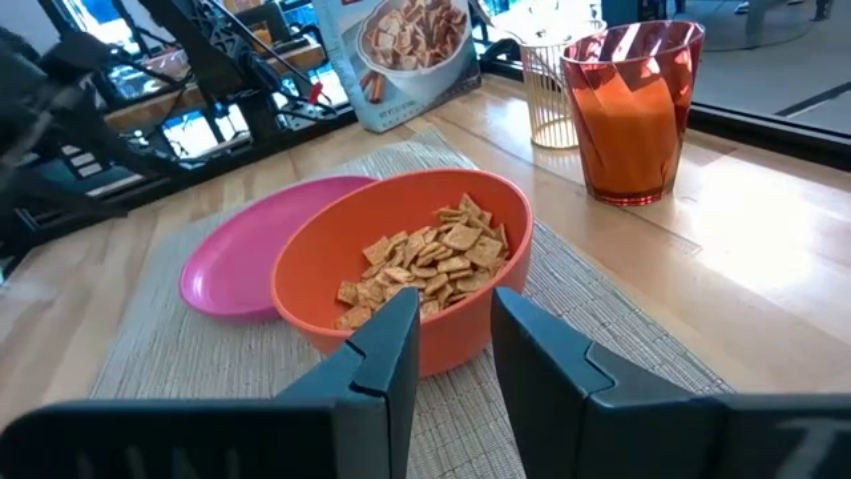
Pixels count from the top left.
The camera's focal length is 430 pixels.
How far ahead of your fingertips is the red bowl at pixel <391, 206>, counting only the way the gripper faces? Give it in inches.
approx. 8.1 in
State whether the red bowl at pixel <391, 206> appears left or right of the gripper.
left
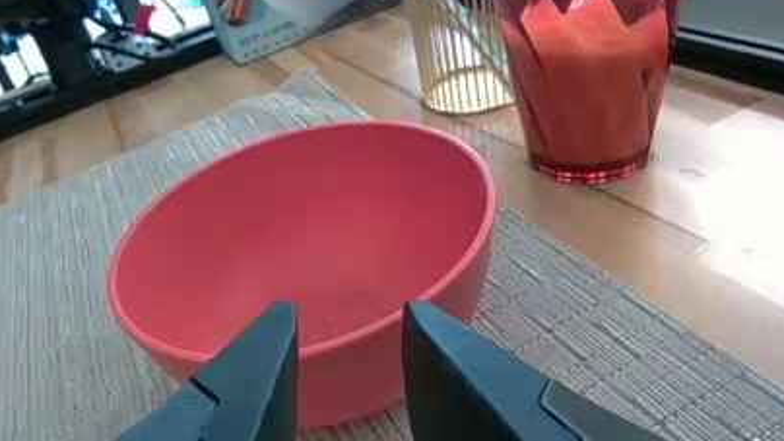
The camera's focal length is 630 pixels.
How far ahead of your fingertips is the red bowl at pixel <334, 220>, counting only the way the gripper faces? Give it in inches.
approx. 7.4 in
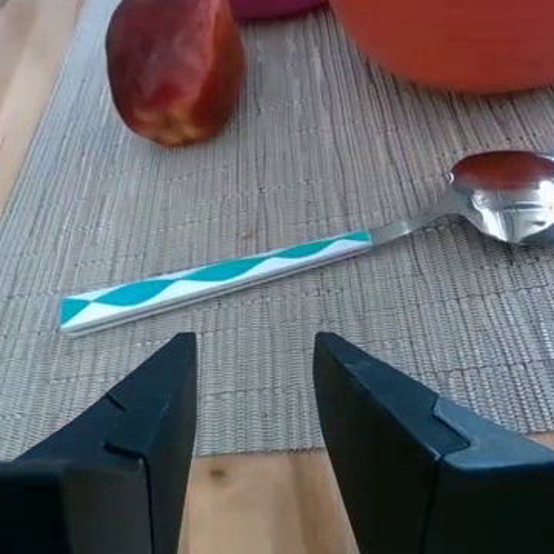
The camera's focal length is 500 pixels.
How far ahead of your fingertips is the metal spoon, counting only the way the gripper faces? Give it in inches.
approx. 2.5 in
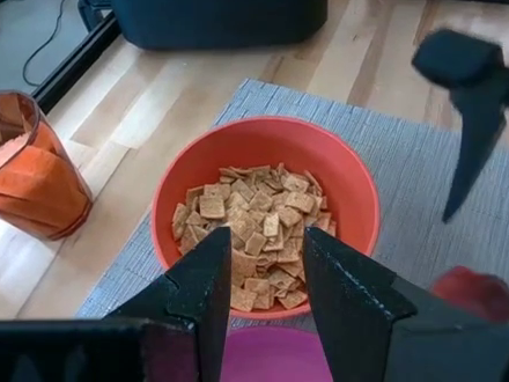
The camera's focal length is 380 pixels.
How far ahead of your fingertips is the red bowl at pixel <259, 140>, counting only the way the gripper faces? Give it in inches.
approx. 7.8 in
